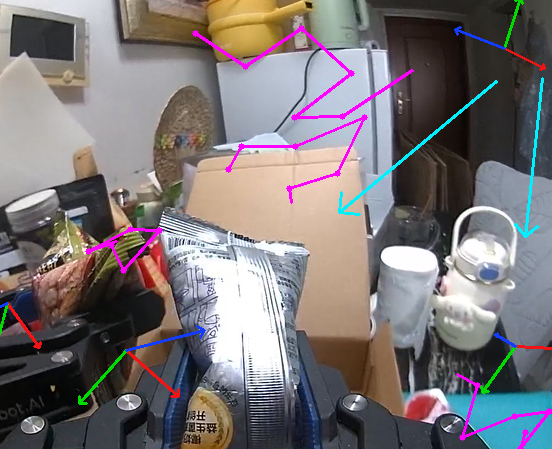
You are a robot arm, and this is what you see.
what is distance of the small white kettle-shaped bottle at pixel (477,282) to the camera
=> Approx. 14 inches
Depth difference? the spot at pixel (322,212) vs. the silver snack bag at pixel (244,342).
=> Approx. 12 inches
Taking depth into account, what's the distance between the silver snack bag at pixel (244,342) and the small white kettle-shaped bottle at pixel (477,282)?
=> Approx. 15 inches
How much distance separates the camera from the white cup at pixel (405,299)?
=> Approx. 15 inches
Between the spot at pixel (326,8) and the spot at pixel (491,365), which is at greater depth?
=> The spot at pixel (326,8)
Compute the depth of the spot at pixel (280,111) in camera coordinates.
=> Approx. 36 inches
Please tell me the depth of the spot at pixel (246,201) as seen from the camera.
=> Approx. 16 inches
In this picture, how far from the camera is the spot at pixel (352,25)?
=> Approx. 32 inches
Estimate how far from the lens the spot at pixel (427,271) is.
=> Approx. 15 inches
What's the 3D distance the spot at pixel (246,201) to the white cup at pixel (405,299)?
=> Approx. 9 inches
